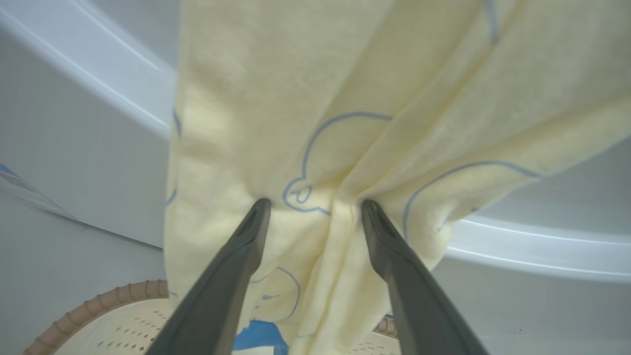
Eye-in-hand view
### Check: the surface at (468, 273) nearer than 20 cm to camera?
Yes

